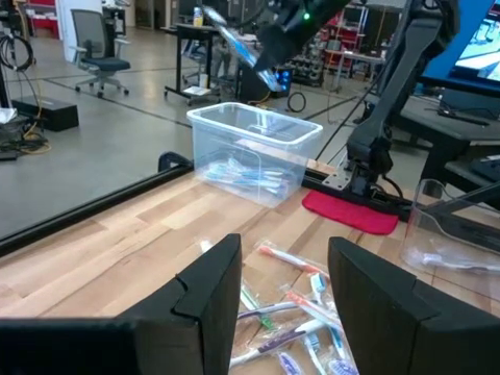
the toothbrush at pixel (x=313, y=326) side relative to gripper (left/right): right
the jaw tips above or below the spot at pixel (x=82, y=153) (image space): below
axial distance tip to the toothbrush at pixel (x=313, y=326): 9.0 inches
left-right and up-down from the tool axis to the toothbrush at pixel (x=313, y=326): 2.3 inches right, 9.3 inches down
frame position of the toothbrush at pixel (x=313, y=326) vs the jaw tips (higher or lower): lower
